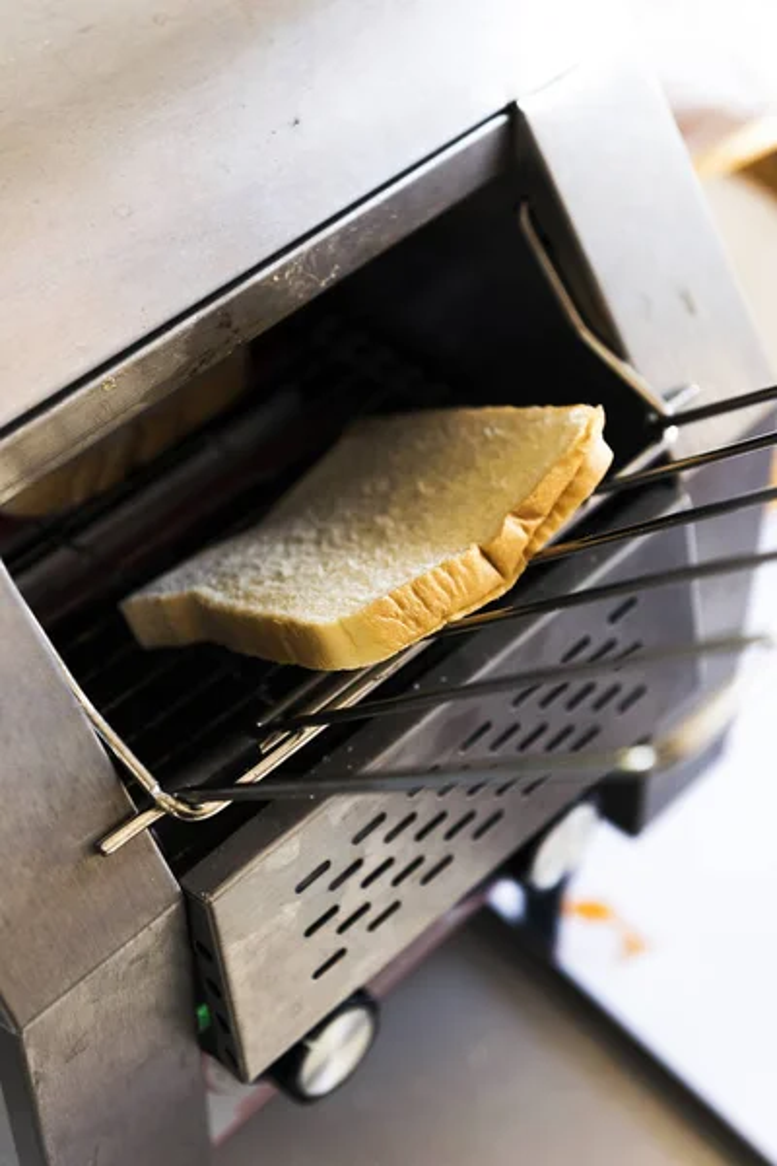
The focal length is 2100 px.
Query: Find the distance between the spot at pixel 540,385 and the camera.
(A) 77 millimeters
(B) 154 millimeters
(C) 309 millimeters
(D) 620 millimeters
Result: (D) 620 millimeters
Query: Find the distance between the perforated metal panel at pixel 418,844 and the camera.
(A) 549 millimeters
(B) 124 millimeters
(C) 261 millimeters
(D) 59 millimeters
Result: (A) 549 millimeters
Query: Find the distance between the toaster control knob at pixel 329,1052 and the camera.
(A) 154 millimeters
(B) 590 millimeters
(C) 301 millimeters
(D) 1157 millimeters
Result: (B) 590 millimeters
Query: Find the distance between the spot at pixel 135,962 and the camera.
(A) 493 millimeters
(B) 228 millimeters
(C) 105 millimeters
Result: (A) 493 millimeters
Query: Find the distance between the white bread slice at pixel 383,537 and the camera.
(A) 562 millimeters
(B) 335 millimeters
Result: (A) 562 millimeters
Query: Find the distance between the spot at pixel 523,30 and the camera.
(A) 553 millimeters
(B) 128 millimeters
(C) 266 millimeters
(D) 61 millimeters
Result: (A) 553 millimeters
